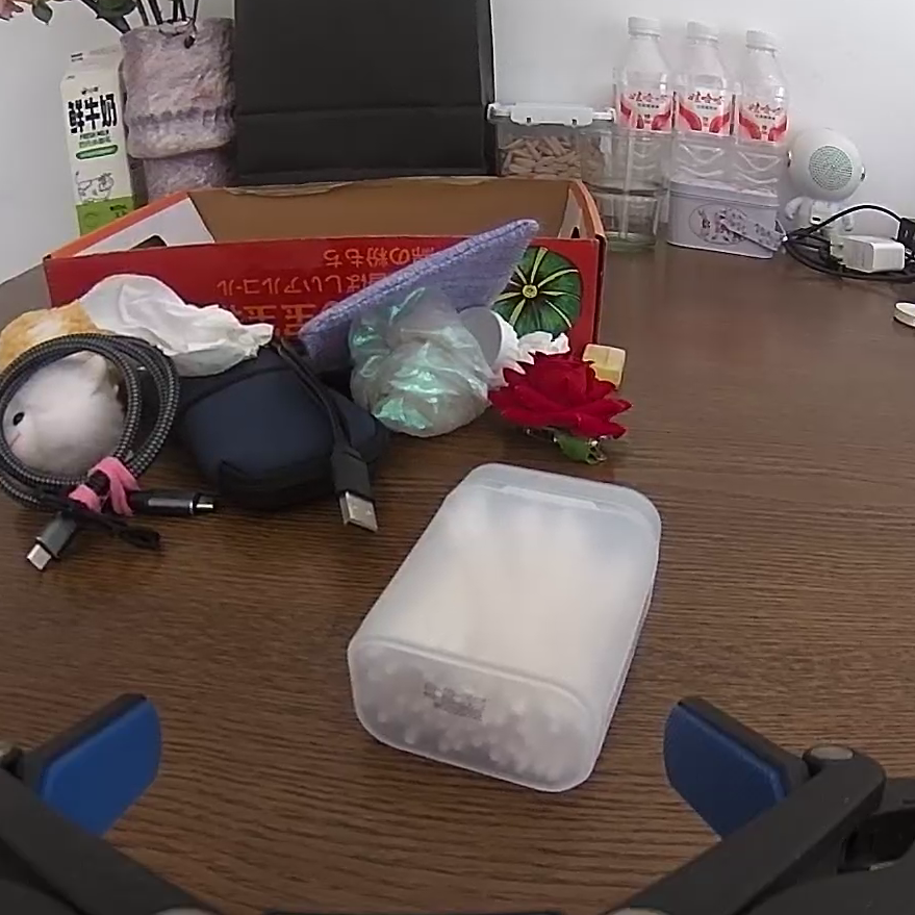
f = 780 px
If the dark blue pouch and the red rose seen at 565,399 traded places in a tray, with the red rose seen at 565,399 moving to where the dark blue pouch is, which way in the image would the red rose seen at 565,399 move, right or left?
left
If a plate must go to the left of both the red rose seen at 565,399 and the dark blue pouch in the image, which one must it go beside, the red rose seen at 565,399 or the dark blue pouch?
the dark blue pouch
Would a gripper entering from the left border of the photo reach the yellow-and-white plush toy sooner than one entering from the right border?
yes
